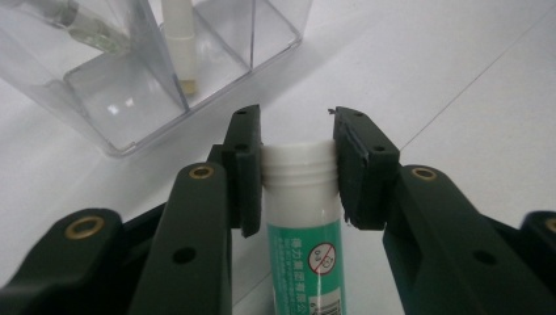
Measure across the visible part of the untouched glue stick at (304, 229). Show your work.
Actual size ≈ 2.5 cm
Opposite edges: (269, 233), (338, 227)
Size in the image = √((338 - 269)² + (233 - 227)²) = 69 px
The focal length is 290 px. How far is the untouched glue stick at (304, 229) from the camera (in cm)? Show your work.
Distance = focal length × actual size / size in the image = 290 × 2.5 / 69 = 10.5 cm
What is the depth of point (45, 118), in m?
0.139
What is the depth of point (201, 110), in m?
0.149
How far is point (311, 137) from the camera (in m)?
0.150
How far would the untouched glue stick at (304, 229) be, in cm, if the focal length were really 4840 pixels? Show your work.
Distance = focal length × actual size / size in the image = 4840 × 2.5 / 69 = 175.4 cm
